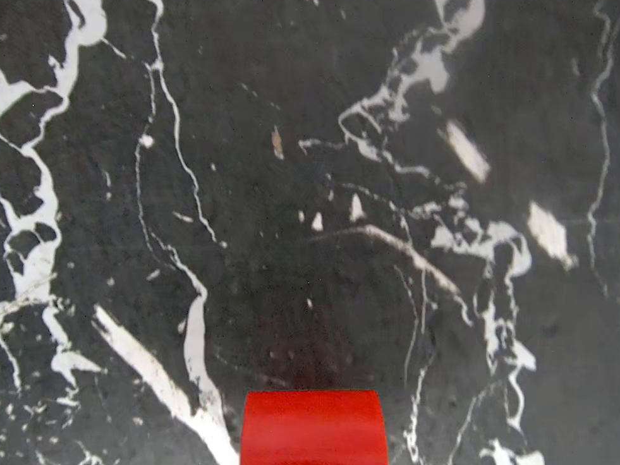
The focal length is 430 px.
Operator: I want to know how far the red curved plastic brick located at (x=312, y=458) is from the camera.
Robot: Roughly 0.084 m
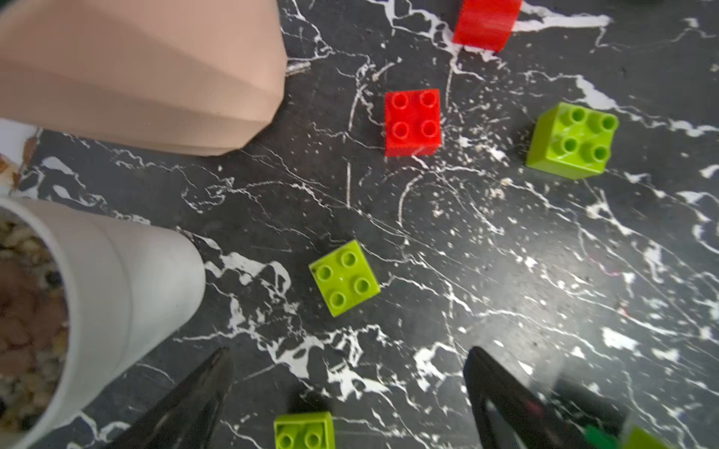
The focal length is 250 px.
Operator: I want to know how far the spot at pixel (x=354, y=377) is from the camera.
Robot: Roughly 0.164 m
